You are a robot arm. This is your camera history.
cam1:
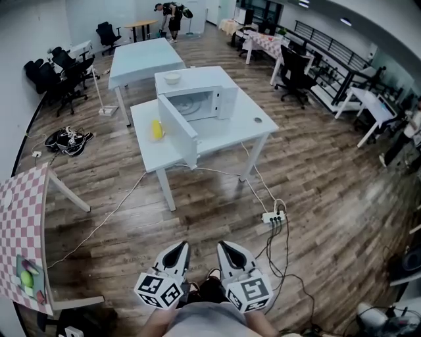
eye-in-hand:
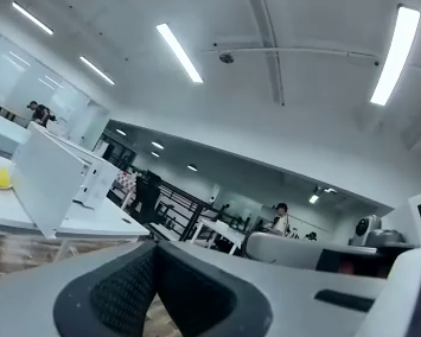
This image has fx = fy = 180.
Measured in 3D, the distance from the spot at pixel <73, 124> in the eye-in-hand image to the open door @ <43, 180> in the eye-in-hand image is 5.82m.
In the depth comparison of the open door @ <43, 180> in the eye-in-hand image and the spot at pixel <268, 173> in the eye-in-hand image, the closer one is the open door @ <43, 180> in the eye-in-hand image.
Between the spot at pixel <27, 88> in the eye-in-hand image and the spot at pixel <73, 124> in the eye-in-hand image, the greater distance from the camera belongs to the spot at pixel <73, 124> in the eye-in-hand image.
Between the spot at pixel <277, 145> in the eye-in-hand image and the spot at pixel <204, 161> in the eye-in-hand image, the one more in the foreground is the spot at pixel <277, 145> in the eye-in-hand image.
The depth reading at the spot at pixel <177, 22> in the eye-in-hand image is 2.72m.
